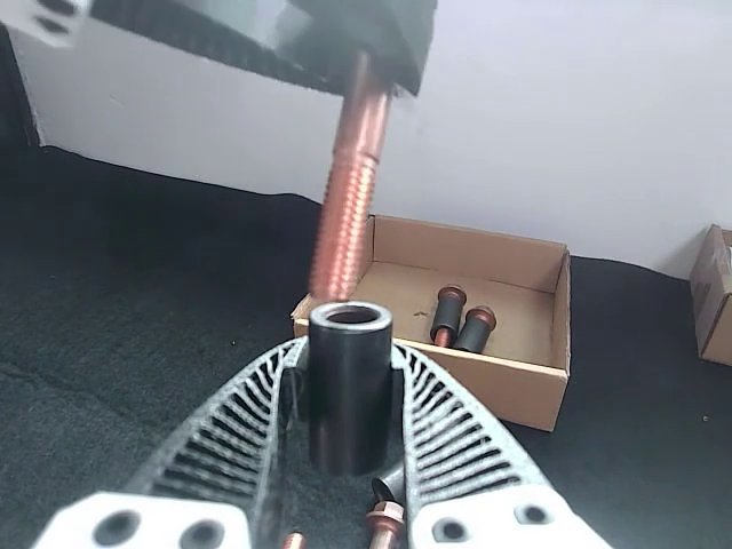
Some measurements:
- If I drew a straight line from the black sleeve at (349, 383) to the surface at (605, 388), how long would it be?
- 9.9 inches.
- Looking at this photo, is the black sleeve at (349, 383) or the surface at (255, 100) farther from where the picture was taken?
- The surface at (255, 100).
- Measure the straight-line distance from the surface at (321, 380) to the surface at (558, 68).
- 14.5 inches.
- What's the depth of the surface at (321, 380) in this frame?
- 4.7 inches.
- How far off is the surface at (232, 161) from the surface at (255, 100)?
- 3.1 inches.
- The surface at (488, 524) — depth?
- 3.1 inches.
